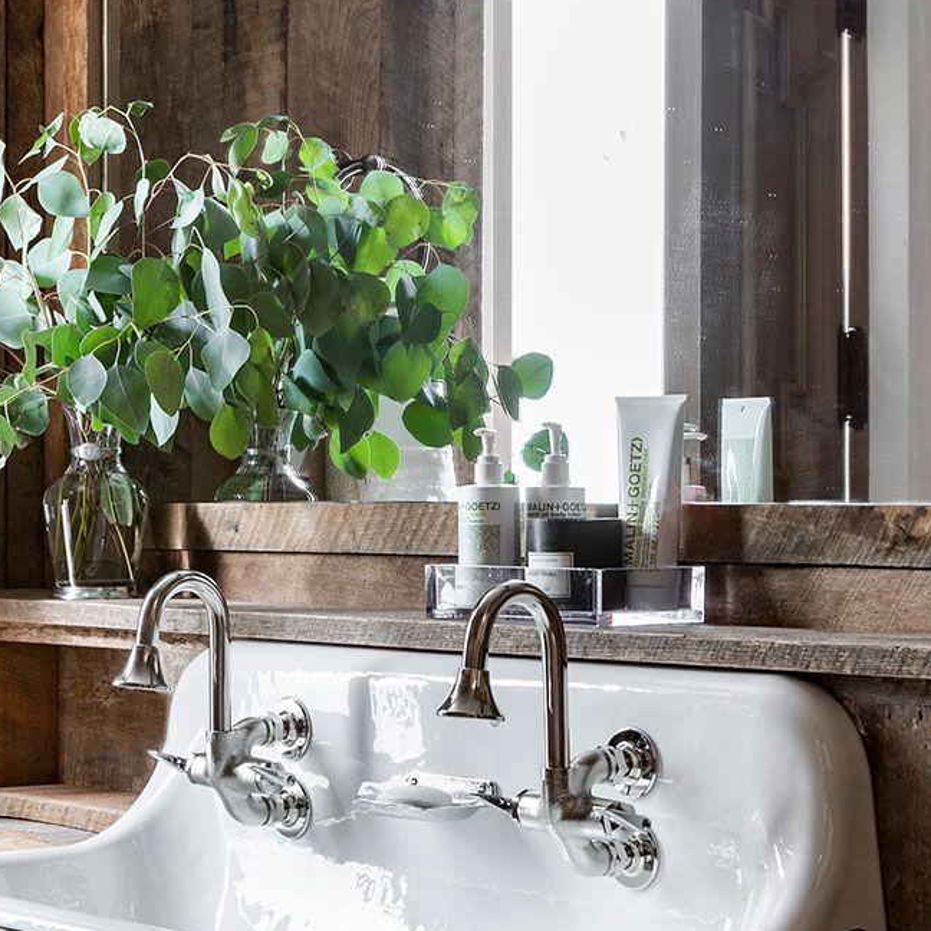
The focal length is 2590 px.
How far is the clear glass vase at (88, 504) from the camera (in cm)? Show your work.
Opposite edges: (77, 409), (77, 600)
Actual size ≈ 18.5 cm
Size in pixels = 600 - 409 = 191 px
Distance = focal length × actual size / size in pixels = 2590 × 18.5 / 191 = 250.9 cm
